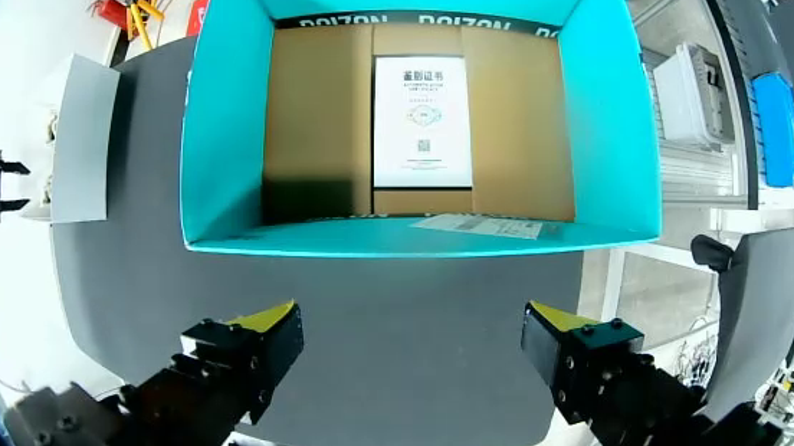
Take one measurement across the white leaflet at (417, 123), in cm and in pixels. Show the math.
Real size ~ 11.2 cm
Opposite edges: (373, 123), (468, 123)
Apparent size = 468 - 373 = 95 px
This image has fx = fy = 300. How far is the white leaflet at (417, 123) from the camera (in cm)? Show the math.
Distance from the camera = focal length * real size / apparent size = 300 * 11.2 / 95 = 35.4 cm
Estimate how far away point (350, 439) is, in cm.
35.2
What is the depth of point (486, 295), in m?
0.35
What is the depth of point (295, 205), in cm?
34.4
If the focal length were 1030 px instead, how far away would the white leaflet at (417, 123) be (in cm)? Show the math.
Distance from the camera = focal length * real size / apparent size = 1030 * 11.2 / 95 = 121.4 cm
